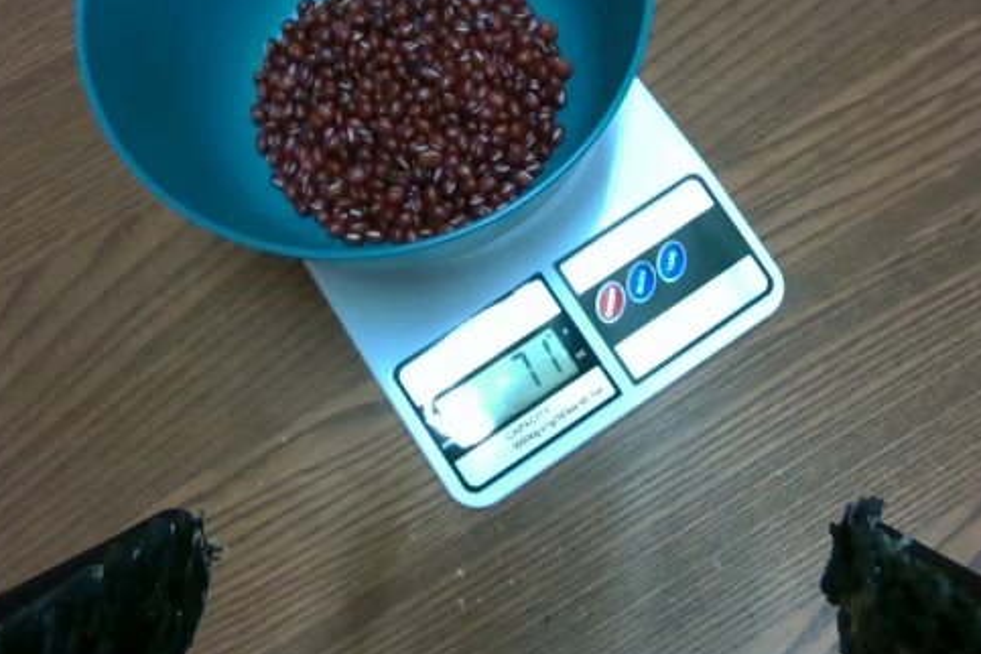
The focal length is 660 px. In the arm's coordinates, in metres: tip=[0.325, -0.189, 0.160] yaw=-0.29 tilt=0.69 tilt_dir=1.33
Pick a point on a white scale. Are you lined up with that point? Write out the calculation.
White scale: pixel (518, 338)
Spot straight below the gripper: (542, 503)
Gap right in the image ≈ -0.009 m
Gap up in the image ≈ 0.061 m
Image right, in the arm's axes = (cos(yaw), sin(yaw)) = (cos(-0.29), sin(-0.29)) = (0.958, -0.286)
Image up, in the arm's axes = (-sin(yaw), cos(yaw)) = (0.286, 0.958)
Move = gap right * image right + gap up * image up = -0.009 * (0.958, -0.286) + 0.061 * (0.286, 0.958) = (0.009, 0.061) m
Target = tip + move = (0.325, -0.189) + (0.009, 0.061) = (0.334, -0.128) m
Distance to move = sqrt(0.009^2 + 0.061^2) = 0.062 m
Lined up (within 0.02 m)? 0.062 >= 0.02, so no
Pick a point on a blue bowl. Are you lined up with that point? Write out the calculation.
Blue bowl: pixel (181, 11)
Spot straight below the gripper: (542, 503)
Gap right in the image ≈ -0.122 m
Gap up in the image ≈ 0.161 m
Image right, in the arm's axes = (cos(yaw), sin(yaw)) = (cos(-0.29), sin(-0.29)) = (0.958, -0.286)
Image up, in the arm's axes = (-sin(yaw), cos(yaw)) = (0.286, 0.958)
Move = gap right * image right + gap up * image up = -0.122 * (0.958, -0.286) + 0.161 * (0.286, 0.958) = (-0.071, 0.189) m
Target = tip + move = (0.325, -0.189) + (-0.071, 0.189) = (0.254, 0.000) m
Distance to move = sqrt((-0.071)^2 + 0.189^2) = 0.202 m
Lined up (within 0.02 m)? 0.202 >= 0.02, so no
